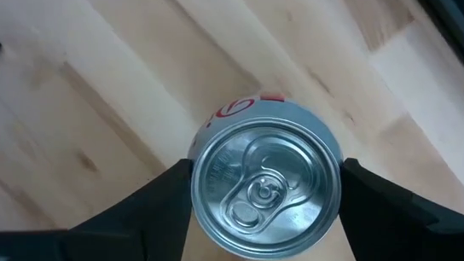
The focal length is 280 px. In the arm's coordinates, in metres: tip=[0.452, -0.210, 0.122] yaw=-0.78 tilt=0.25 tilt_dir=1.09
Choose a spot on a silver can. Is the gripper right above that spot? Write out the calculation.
Silver can: at (265, 187)
Spot straight below the gripper: (270, 175)
Gap right in the image ≈ -0.002 m
Gap up in the image ≈ -0.002 m
Image right, in the arm's axes = (cos(yaw), sin(yaw)) = (cos(-0.78), sin(-0.78)) = (0.711, -0.703)
Image up, in the arm's axes = (-sin(yaw), cos(yaw)) = (0.703, 0.711)
Move = gap right * image right + gap up * image up = -0.002 * (0.711, -0.703) + (-0.002) * (0.703, 0.711) = (-0.003, 0.000) m
Goal = tip + move = (0.452, -0.210) + (-0.003, 0.000) = (0.449, -0.210) m
Distance to move = sqrt((-0.003)^2 + 0.000^2) = 0.003 m
Lined up (within 0.02 m)? 0.003 < 0.02, so yes
